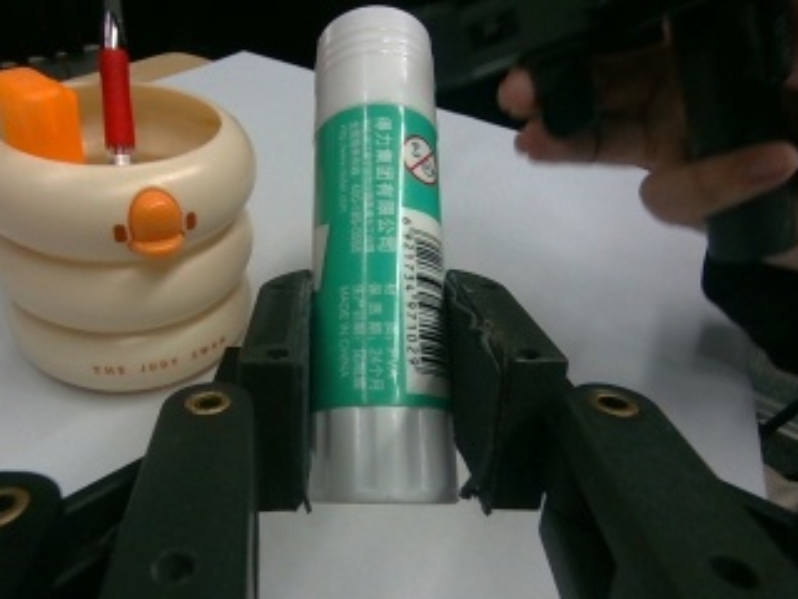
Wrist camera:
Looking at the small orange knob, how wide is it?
Approximately 0.016 meters
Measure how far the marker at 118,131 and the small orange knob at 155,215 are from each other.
Approximately 0.070 meters
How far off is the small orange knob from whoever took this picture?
Approximately 0.169 meters
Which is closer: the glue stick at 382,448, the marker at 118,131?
The glue stick
